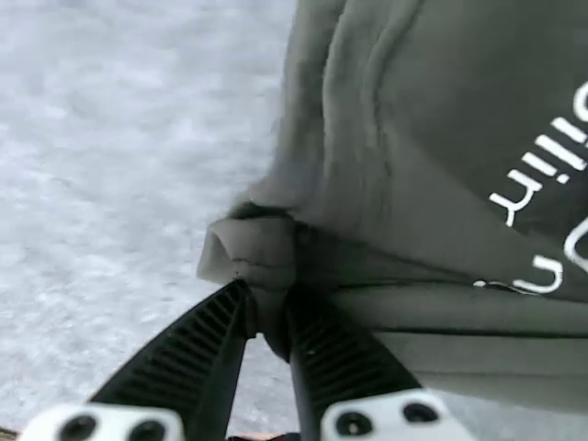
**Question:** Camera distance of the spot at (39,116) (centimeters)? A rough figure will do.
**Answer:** About 11 centimeters from the camera.

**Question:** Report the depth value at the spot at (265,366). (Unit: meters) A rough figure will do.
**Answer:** Close to 0.16 meters.

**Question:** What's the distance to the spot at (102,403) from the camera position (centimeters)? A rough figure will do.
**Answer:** Estimated at 8 centimeters.

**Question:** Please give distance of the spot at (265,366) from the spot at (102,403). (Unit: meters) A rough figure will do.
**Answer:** I get 0.09 meters.

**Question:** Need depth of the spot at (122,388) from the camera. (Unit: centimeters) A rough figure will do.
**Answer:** Maybe 8 centimeters.

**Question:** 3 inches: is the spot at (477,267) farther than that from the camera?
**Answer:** yes

